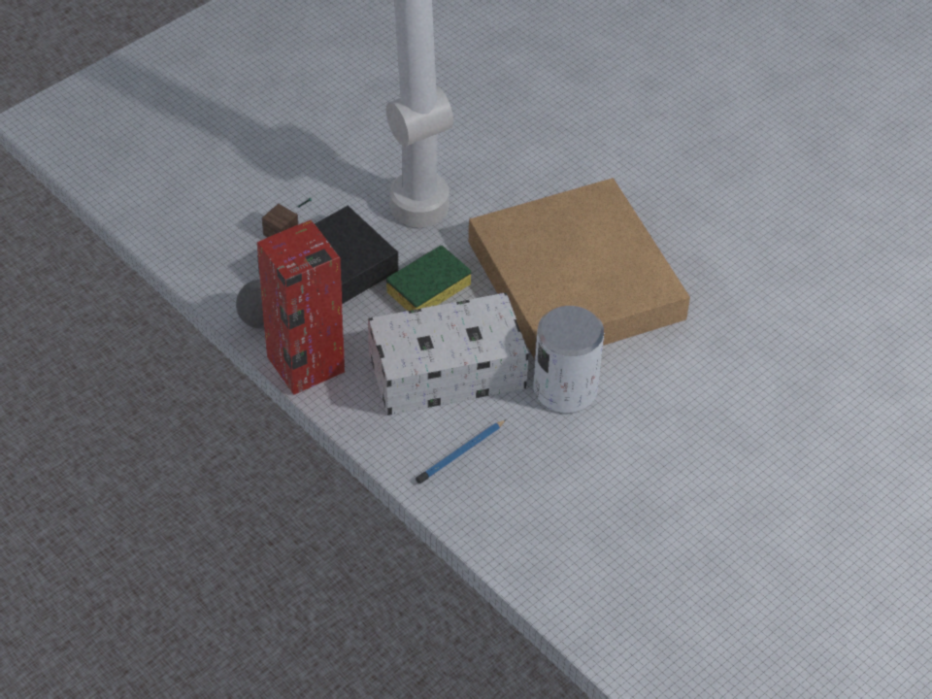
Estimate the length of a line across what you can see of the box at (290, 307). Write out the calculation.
Actual span ~ 9.1 cm
Edges: (263, 310), (341, 303)
Span in pixels = sqrt((341 - 263)**2 + (310 - 303)**2) = 78 px
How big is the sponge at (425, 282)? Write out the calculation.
Actual span ~ 9.3 cm
Edges: (397, 300), (460, 261)
Span in pixels = sqrt((460 - 397)**2 + (300 - 261)**2) = 74 px
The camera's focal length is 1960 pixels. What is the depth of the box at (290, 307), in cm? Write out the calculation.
Depth = focal length * actual span / span in pixels = 1960 * 9.1 / 78 = 228.7 cm
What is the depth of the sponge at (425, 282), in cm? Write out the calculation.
Depth = focal length * actual span / span in pixels = 1960 * 9.3 / 74 = 246.3 cm
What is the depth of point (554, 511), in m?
2.157
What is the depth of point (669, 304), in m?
2.301
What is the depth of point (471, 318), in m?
2.247
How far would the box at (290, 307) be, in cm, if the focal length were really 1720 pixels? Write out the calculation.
Depth = focal length * actual span / span in pixels = 1720 * 9.1 / 78 = 200.7 cm
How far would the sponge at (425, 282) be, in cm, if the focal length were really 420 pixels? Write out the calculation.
Depth = focal length * actual span / span in pixels = 420 * 9.3 / 74 = 52.8 cm
